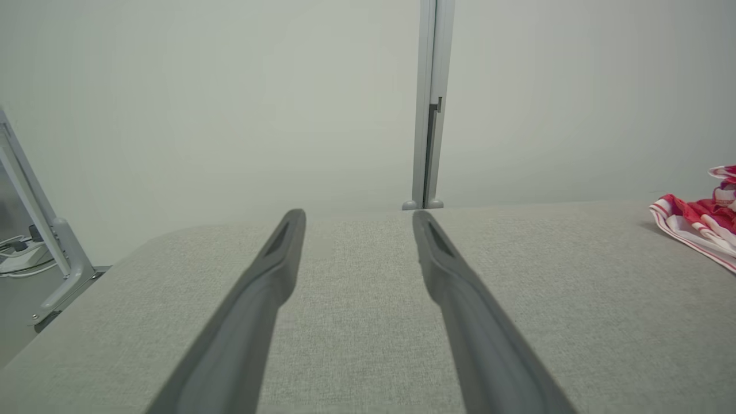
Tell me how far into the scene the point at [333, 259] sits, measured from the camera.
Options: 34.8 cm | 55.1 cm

34.8 cm

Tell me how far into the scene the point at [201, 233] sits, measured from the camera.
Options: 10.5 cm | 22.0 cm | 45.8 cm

45.8 cm

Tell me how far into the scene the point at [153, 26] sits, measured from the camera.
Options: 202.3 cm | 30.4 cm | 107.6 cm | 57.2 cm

57.2 cm

